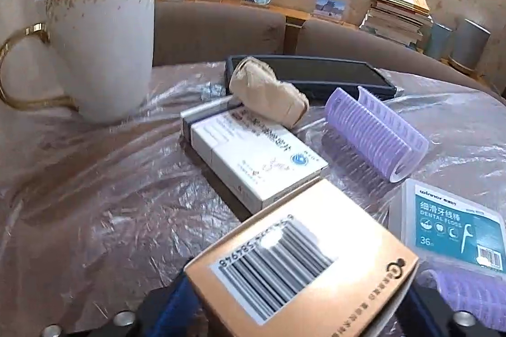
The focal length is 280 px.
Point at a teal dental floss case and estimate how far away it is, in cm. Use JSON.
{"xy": [454, 229], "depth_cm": 13.1}
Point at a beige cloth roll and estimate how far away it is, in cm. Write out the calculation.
Position in the image: (268, 89)
Opposite edges: (252, 112), (279, 79)
Size in the image = √((279 − 252)² + (112 − 79)²) = 43 px
Actual size ≈ 2.7 cm
Depth = focal length × actual size ÷ size in the image = 280 × 2.7 ÷ 43 = 17.6 cm
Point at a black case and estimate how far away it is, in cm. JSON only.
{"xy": [318, 73], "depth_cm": 23.4}
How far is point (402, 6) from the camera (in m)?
0.838
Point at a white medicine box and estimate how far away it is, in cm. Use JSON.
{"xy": [255, 161], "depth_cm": 15.1}
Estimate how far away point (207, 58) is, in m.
1.036
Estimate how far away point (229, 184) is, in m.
0.153
